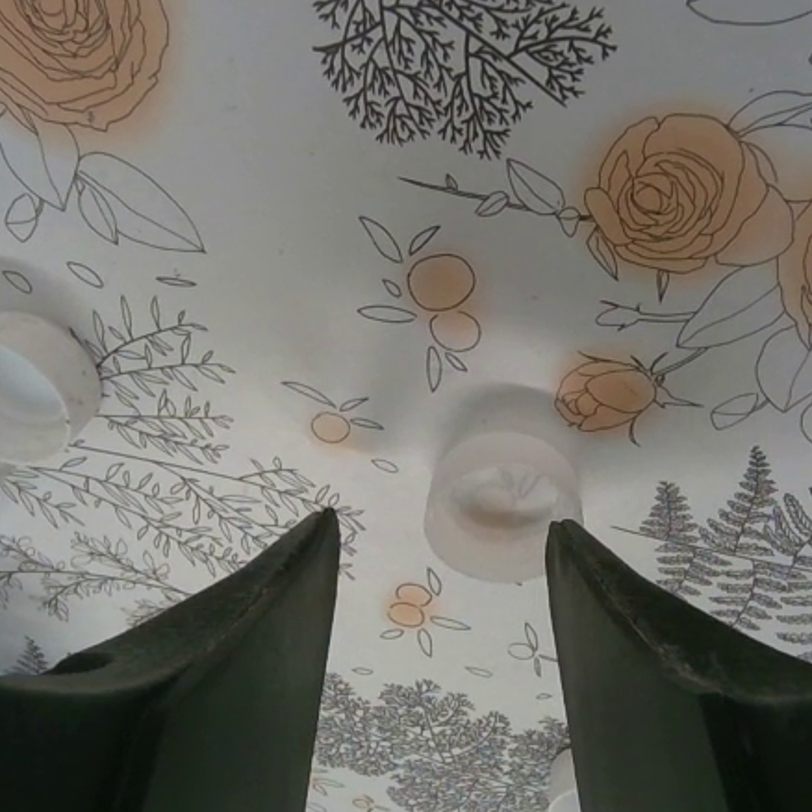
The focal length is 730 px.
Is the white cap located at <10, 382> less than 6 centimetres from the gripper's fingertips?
No.
